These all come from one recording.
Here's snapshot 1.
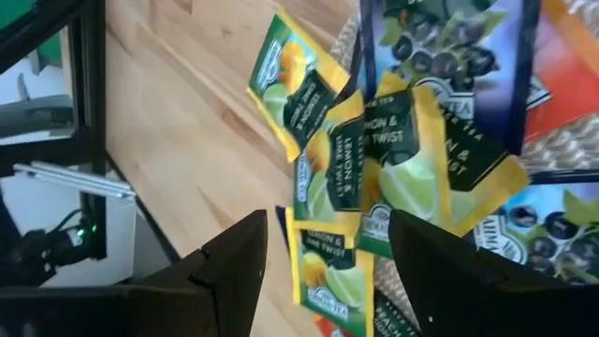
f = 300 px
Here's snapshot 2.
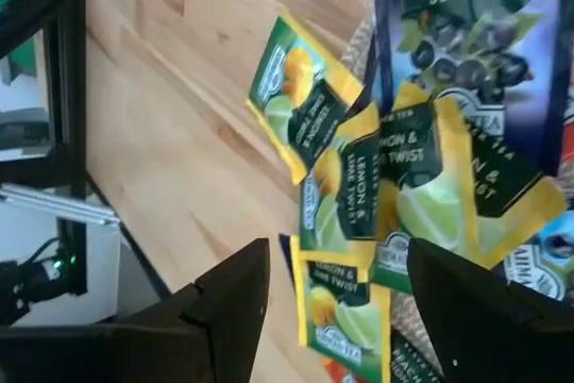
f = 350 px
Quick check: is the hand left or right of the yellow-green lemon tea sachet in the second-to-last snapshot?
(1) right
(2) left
2
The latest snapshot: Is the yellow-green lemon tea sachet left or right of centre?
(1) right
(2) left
1
